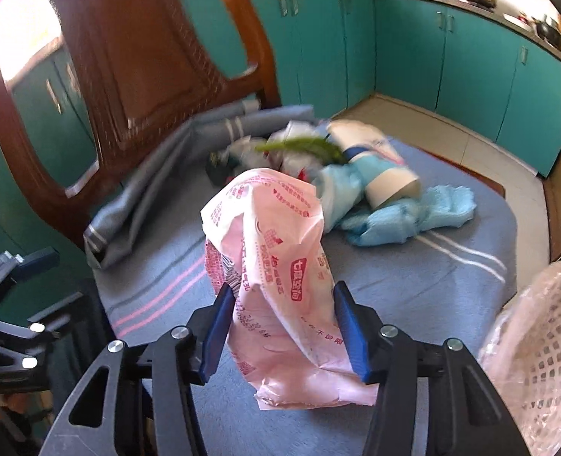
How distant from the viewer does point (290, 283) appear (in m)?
0.098

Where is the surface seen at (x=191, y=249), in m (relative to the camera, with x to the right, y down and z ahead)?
(-0.091, 0.022, 0.227)

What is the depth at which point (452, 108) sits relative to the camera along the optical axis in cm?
93.6

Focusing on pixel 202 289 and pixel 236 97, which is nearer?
pixel 202 289

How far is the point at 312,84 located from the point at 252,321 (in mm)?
1026

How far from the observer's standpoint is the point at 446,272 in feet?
0.514

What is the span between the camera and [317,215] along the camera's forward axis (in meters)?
0.113

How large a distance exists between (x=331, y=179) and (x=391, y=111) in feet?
4.328

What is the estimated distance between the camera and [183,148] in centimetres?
26.4

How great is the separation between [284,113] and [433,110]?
129.8cm

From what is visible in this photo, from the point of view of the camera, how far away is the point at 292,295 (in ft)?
0.318

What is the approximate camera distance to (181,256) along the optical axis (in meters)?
0.224

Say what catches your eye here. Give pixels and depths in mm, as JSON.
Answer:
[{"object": "blue striped cloth", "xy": [421, 305], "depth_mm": 148}, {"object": "pink printed wrapper", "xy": [278, 270], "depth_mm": 95}]

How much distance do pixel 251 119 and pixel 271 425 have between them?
1.097 ft

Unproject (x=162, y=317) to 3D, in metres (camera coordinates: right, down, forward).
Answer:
(-0.108, 0.081, 0.182)

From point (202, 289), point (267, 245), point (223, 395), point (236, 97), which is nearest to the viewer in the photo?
point (267, 245)

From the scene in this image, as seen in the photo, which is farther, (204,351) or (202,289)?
(202,289)

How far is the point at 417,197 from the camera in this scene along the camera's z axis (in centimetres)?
18.2
